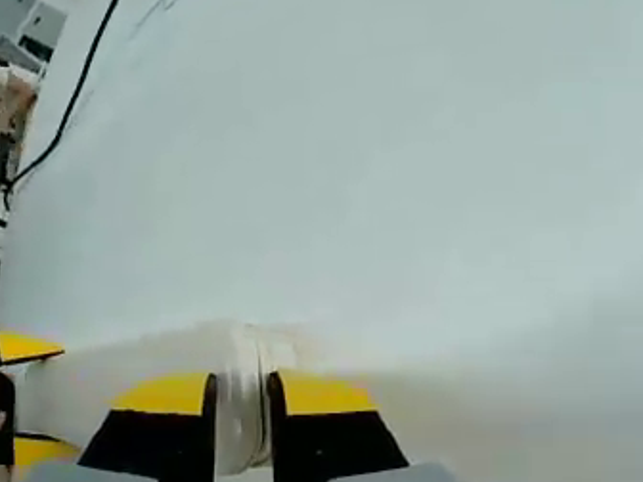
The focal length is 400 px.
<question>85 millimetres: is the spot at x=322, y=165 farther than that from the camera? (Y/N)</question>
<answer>Y</answer>
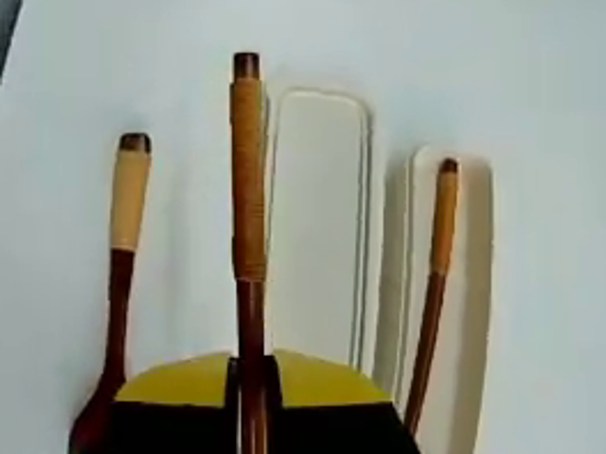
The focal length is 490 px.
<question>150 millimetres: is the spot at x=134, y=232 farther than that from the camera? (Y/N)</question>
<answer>Y</answer>
